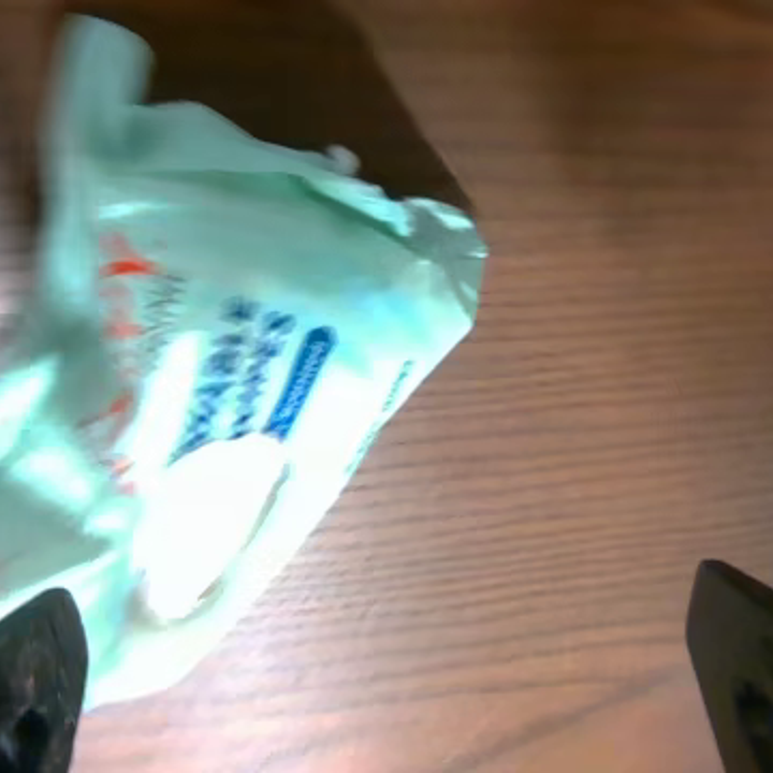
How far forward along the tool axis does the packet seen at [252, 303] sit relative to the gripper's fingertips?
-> 2.3 centimeters
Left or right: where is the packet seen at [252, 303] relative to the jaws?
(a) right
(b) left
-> (b)
